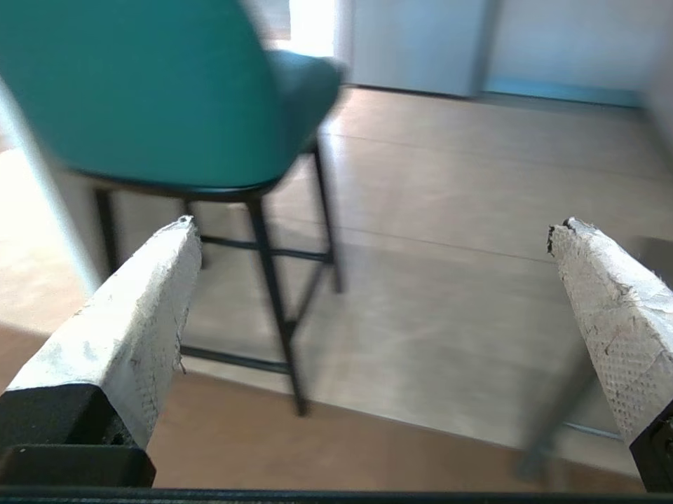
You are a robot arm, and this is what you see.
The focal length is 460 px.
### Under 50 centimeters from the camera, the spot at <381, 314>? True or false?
False

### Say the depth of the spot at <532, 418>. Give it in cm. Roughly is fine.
92 centimeters from the camera.

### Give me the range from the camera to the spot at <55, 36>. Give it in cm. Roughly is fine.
It's roughly 46 centimeters from the lens.

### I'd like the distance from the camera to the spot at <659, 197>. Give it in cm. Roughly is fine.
I'd say 152 centimeters.

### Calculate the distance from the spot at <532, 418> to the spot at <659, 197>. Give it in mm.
Roughly 1054 millimeters.

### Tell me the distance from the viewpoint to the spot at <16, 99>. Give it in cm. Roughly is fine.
Close to 55 centimeters.

